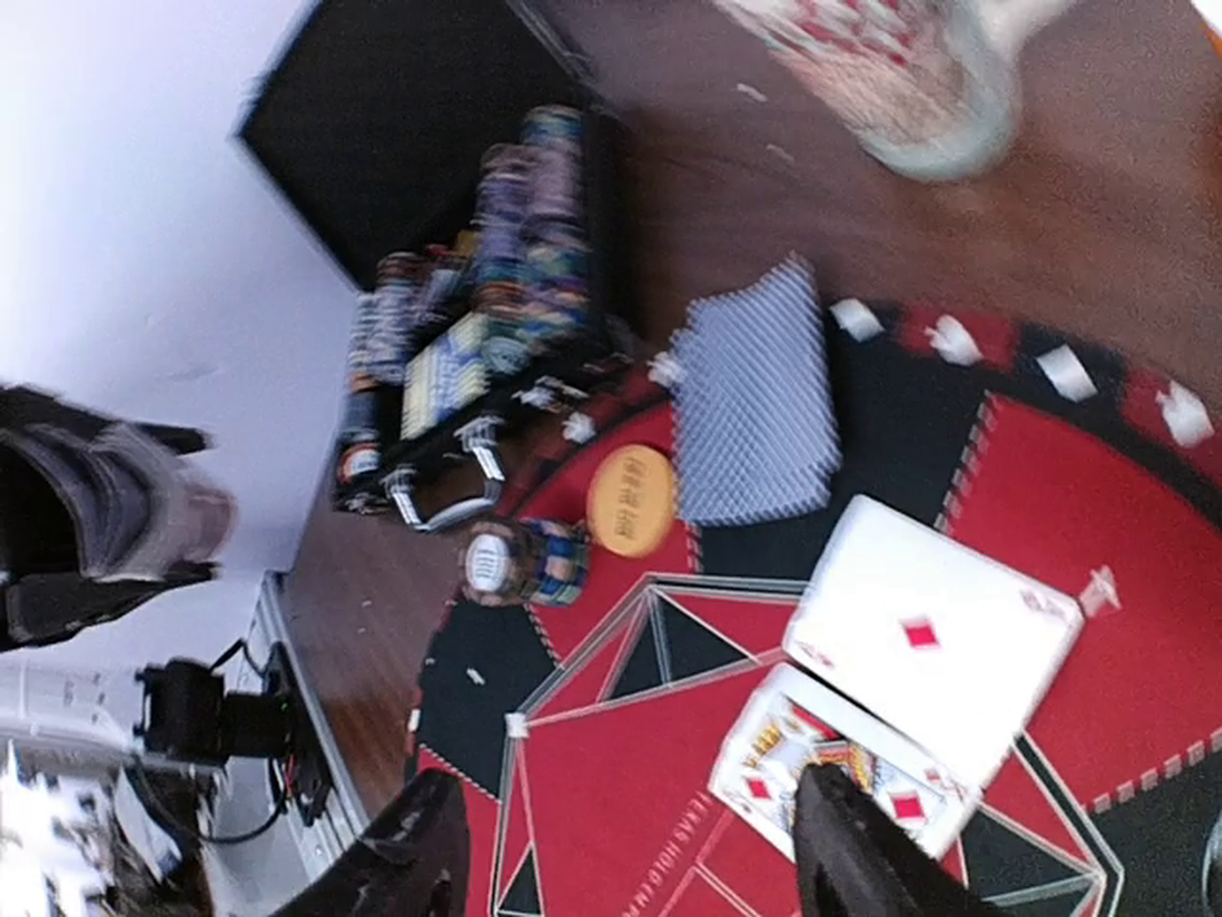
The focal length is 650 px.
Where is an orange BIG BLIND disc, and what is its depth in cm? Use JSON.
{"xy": [631, 505], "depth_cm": 28.2}
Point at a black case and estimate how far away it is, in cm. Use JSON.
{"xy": [375, 119], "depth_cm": 44.2}
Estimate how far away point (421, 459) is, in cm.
39.0
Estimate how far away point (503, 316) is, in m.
0.34
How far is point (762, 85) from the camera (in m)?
0.30
